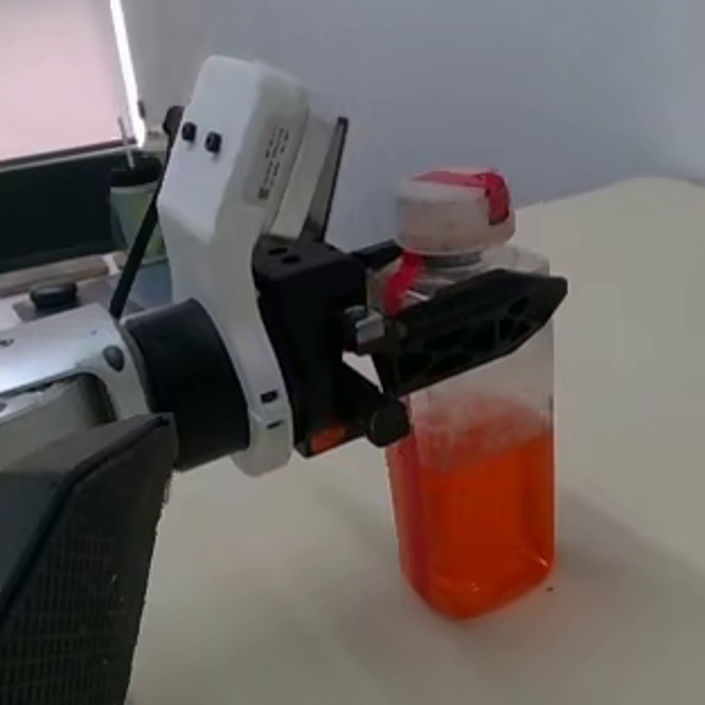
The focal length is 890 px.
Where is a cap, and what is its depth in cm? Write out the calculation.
Pixel: (451, 210)
Opposite edges: (397, 211), (512, 211)
Size in the image = 512 - 397 = 115 px
Actual size ≈ 3.5 cm
Distance = focal length × actual size / size in the image = 890 × 3.5 / 115 = 27.1 cm
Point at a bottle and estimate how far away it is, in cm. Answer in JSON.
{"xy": [471, 476], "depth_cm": 30.4}
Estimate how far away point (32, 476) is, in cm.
7.7
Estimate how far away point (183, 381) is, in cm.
24.2
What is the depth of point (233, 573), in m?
0.372
